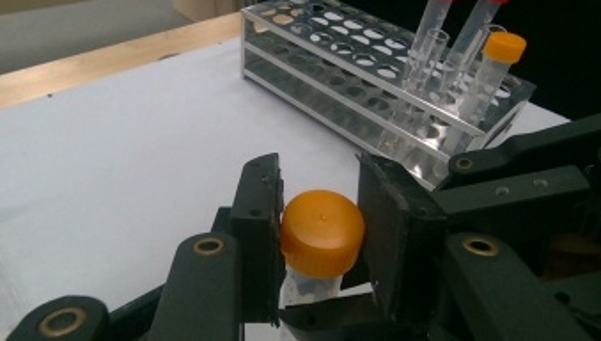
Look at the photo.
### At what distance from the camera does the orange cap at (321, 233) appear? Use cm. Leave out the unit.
8.1

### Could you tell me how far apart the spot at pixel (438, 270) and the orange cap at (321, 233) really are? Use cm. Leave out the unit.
2.4

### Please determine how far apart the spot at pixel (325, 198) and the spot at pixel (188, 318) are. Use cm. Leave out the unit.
4.3

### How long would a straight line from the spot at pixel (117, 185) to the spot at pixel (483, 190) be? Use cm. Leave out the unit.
24.8

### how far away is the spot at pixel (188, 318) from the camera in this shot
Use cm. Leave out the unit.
5.3

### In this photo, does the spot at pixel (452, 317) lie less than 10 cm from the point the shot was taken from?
Yes.

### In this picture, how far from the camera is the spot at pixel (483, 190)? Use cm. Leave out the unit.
12.3

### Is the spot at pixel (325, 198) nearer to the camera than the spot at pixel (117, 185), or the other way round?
spot at pixel (325, 198)

